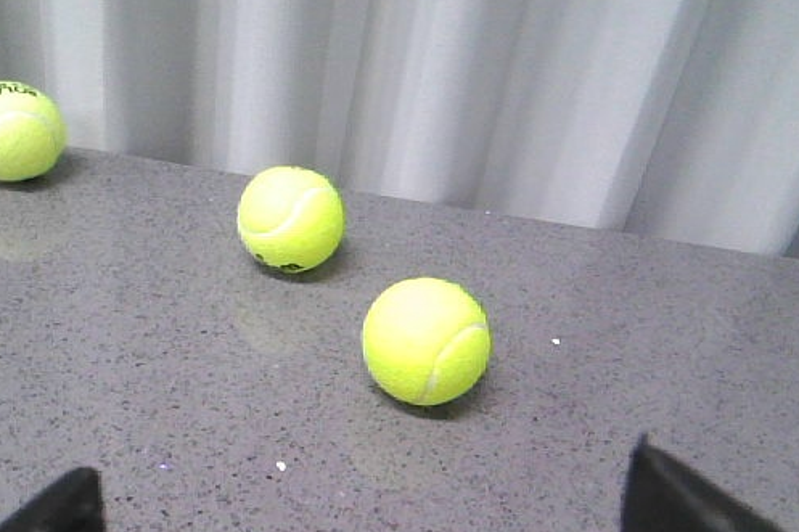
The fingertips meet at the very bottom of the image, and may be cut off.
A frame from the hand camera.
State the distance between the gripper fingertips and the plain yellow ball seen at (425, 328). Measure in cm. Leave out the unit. 28
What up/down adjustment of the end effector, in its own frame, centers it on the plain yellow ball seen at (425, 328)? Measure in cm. 8 down
